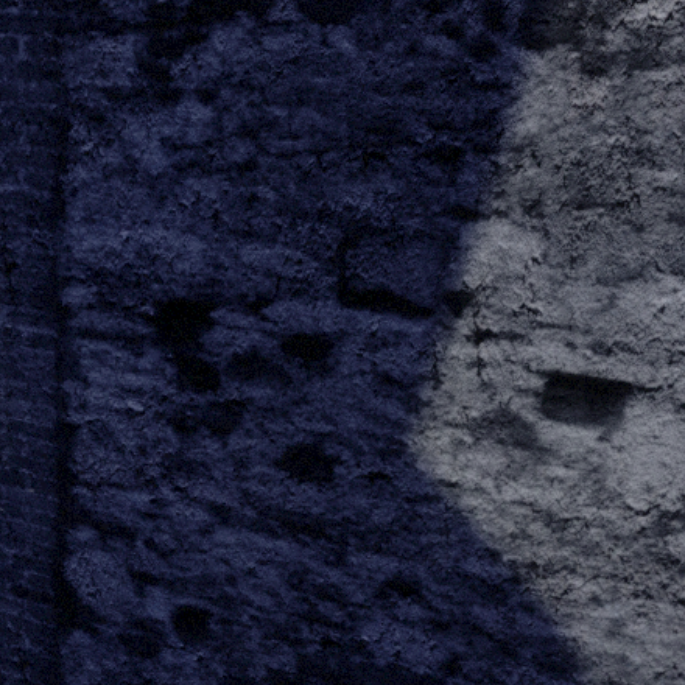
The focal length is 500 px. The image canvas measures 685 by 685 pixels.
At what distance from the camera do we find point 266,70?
153 centimetres

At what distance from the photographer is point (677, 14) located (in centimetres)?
116

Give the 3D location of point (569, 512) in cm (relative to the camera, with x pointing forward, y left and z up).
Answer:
(162, -74, -55)

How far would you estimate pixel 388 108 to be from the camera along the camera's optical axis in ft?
4.77

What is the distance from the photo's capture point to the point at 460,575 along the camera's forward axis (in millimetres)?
1797

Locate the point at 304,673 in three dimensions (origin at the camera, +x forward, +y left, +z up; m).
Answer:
(2.11, 0.13, -1.26)

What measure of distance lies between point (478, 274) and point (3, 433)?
6.63ft

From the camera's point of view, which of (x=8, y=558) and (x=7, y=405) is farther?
(x=8, y=558)

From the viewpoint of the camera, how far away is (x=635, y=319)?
1.40 metres

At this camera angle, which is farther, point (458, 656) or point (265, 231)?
point (458, 656)

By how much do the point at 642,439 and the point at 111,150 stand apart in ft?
6.58

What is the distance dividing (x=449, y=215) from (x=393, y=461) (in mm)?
856

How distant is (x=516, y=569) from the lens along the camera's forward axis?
1.73 metres

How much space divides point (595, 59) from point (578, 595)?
168 cm

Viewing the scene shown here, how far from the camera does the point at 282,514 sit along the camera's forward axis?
76.7 inches

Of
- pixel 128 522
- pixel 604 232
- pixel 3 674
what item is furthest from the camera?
pixel 3 674

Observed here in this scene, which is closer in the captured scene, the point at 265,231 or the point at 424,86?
the point at 424,86

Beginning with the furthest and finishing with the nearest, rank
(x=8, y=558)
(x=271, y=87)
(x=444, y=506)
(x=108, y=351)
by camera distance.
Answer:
(x=8, y=558) > (x=108, y=351) > (x=444, y=506) > (x=271, y=87)

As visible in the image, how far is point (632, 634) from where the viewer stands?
167cm

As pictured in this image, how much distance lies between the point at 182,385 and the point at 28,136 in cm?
106

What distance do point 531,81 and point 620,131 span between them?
0.95 ft

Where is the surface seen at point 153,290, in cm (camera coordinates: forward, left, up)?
(187, 67, 20)

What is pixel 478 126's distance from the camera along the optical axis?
4.56 ft
